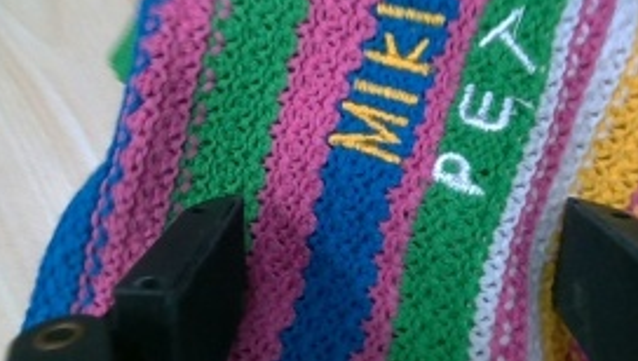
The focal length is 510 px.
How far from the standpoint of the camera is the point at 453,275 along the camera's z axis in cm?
8.7

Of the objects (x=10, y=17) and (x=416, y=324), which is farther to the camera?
(x=10, y=17)

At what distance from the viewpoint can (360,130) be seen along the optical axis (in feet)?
0.308

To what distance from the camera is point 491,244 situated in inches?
3.42

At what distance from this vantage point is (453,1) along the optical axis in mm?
93

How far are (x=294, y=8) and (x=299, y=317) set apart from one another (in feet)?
0.188

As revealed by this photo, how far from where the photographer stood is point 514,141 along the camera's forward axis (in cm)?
8.9

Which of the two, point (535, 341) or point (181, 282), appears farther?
point (535, 341)

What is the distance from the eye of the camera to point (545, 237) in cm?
9.0

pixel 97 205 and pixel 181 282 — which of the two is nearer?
pixel 181 282

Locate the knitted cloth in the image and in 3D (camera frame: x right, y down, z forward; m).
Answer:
[406,179], at (0.016, 0.000, 0.091)

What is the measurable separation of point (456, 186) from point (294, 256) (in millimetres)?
32

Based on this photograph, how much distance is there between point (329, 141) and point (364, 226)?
0.056ft

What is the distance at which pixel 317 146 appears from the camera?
0.095 meters

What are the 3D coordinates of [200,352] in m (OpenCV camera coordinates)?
(-0.016, 0.024, 0.071)

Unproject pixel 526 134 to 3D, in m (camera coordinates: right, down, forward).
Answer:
(0.037, -0.008, 0.089)

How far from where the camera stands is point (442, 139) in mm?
91

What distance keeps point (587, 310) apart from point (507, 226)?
19 millimetres
